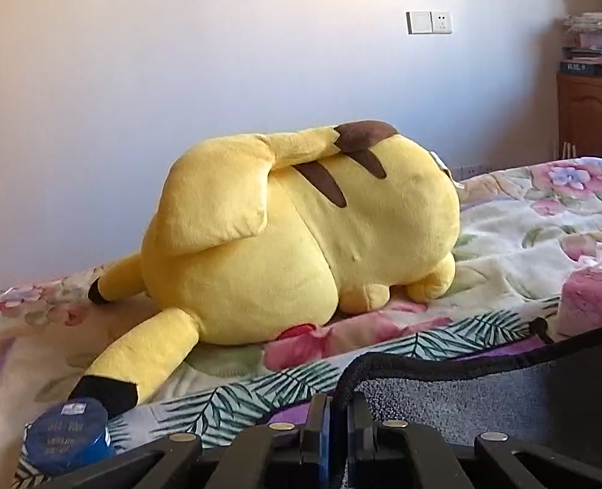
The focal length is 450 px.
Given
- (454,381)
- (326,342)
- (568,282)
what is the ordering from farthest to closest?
(326,342), (568,282), (454,381)

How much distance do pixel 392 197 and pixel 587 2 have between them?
1.724 meters

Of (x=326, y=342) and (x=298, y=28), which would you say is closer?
(x=326, y=342)

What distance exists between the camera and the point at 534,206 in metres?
0.730

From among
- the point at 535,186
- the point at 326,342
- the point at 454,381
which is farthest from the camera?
the point at 535,186

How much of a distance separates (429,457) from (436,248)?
442mm

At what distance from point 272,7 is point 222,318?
3.847 feet

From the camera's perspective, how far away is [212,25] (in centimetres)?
126.3

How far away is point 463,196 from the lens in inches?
30.58

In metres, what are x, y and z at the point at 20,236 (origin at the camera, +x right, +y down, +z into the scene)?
(-0.951, -0.054, 1.327)

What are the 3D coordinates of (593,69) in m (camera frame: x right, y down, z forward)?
(1.041, -0.685, 1.326)

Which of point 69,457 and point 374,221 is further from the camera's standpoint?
point 374,221

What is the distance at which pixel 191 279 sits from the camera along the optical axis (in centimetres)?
43.0

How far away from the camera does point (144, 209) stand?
1.404m

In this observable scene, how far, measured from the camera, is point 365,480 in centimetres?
9.2

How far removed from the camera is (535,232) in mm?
646

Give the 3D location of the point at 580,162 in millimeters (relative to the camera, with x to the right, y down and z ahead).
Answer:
(593, -194, 837)

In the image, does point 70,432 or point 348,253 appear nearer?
point 70,432

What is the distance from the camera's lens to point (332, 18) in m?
1.326

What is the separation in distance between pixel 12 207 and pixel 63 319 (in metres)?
0.985

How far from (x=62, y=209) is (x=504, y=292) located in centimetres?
133.5

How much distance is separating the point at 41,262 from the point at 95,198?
0.302 m

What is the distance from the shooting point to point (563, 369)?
173 millimetres
